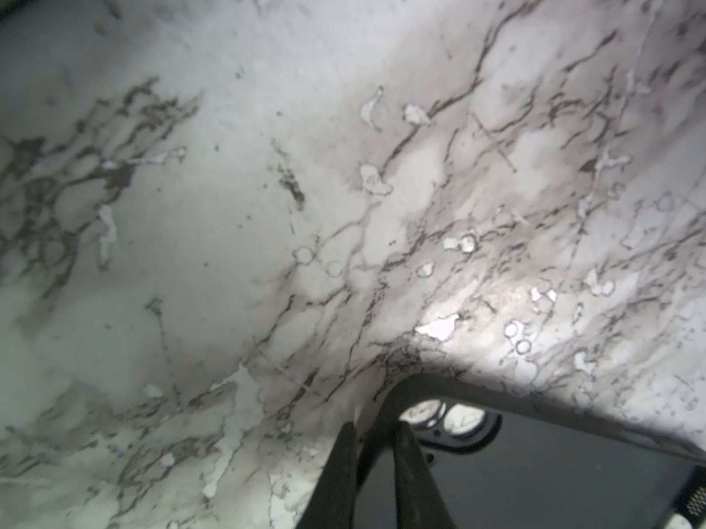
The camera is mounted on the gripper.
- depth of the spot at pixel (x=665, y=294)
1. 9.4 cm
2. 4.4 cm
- 1. 9.4 cm
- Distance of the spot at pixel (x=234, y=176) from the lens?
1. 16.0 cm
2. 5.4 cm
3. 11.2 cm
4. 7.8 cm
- 4. 7.8 cm
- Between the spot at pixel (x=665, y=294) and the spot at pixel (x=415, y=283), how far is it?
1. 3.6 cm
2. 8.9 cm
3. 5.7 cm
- 2. 8.9 cm
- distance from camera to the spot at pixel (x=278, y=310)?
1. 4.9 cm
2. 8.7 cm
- 2. 8.7 cm
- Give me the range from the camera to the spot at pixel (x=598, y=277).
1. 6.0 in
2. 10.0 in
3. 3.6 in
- 3. 3.6 in
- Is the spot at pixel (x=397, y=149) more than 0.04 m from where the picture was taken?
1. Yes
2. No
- 1. Yes
